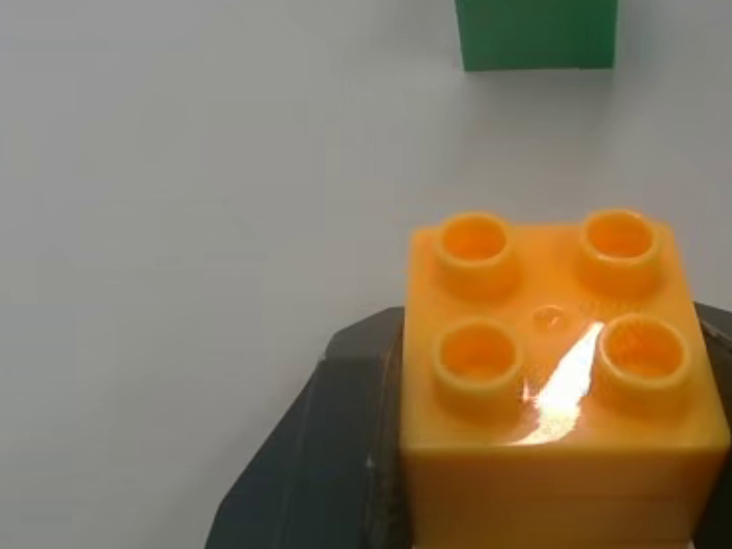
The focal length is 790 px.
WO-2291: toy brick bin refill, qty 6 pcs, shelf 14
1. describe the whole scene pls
The view looks down on a plain, light grey surface. A glossy orange toy brick with four hollow studs is at the lower right, with dark gripper fingers on either side of it. Part of a green block is visible at the top edge, and the left side is mostly empty.
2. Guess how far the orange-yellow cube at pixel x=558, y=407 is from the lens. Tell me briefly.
0.073 m, roughly.
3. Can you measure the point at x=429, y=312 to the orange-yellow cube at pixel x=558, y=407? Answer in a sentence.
The distance is about 0.018 m.
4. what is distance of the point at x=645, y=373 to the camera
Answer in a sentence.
The point at x=645, y=373 sits about 0.075 m away.
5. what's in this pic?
A shiny orange toy brick with four round studs sits between dark gripper fingers, with part of a green block at the top edge of a plain light grey surface.
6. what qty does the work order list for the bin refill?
The work order lists 6 pcs.
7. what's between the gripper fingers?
The orange studded brick is between the dark gripper fingers.
